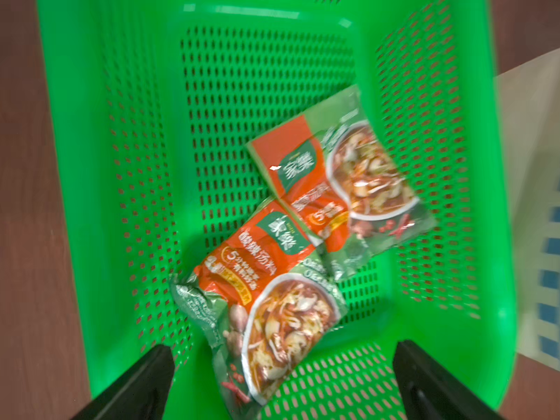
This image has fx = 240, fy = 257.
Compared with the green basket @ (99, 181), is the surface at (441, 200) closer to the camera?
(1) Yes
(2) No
2
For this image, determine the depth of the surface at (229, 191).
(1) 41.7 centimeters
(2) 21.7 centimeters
2
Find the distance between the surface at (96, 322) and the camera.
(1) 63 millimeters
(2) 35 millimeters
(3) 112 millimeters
3
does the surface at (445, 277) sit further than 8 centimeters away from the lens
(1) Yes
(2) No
1
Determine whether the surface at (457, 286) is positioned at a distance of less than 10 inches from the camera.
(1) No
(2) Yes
2
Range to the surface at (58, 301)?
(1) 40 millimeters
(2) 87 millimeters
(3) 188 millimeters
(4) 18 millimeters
3
